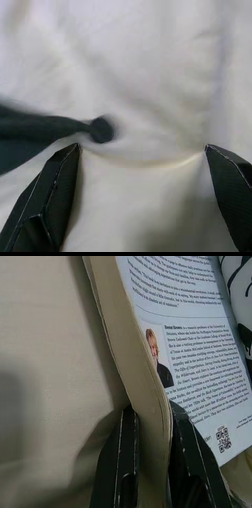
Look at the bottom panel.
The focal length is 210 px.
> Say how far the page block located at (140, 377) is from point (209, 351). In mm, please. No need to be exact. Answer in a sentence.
I get 71 millimeters.
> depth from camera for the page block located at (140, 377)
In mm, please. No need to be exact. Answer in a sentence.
I'd estimate 83 millimeters.
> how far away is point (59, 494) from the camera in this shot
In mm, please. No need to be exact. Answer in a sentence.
It's roughly 85 millimeters from the lens.
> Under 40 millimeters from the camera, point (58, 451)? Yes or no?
No.
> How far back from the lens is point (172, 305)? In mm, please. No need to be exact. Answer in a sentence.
Point (172, 305) sits about 125 millimeters away.
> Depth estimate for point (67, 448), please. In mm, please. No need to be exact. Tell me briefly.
Depth: 90 millimeters.
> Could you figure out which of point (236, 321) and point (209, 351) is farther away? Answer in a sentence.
The more distant is point (236, 321).
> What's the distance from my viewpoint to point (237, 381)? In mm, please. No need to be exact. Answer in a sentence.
I'd say 137 millimeters.
